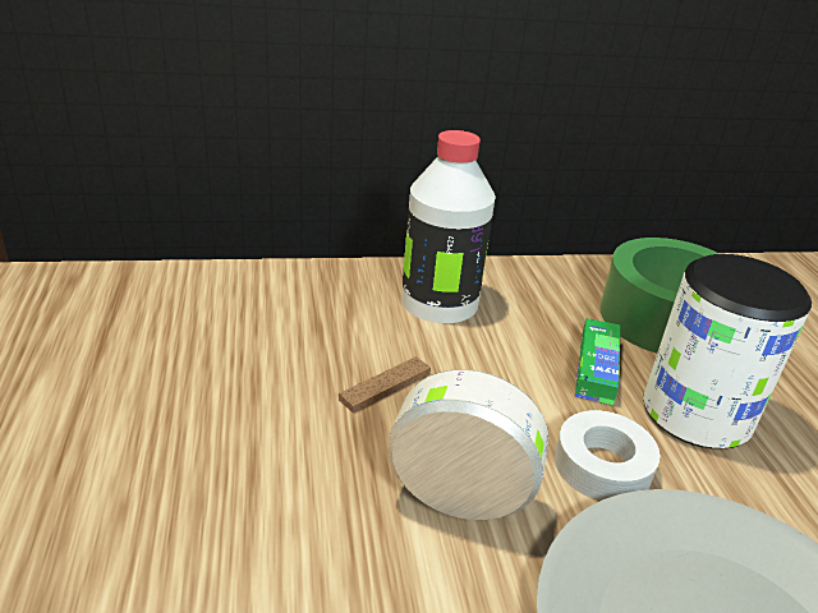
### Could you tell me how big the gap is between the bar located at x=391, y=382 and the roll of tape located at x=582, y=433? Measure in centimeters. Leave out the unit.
10.4

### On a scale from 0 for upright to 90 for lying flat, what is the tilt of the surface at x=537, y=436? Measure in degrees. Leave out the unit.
33

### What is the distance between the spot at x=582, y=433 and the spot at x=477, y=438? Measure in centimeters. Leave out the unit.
10.8

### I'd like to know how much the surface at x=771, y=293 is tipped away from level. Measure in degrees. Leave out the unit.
0

